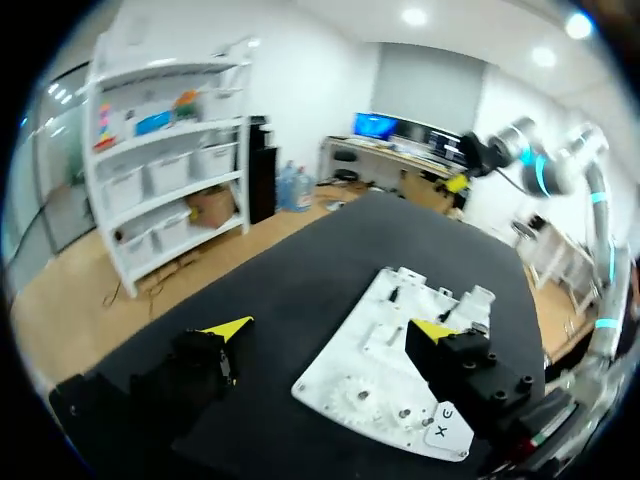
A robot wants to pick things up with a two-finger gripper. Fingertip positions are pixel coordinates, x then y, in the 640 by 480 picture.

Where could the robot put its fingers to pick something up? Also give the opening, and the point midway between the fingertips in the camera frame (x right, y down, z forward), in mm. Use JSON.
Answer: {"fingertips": [[432, 293], [452, 303]], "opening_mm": 47, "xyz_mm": [216, 104, 355]}

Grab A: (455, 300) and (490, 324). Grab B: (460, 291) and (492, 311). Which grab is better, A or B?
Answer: B

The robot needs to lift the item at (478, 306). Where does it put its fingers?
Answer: [[461, 289], [492, 314]]

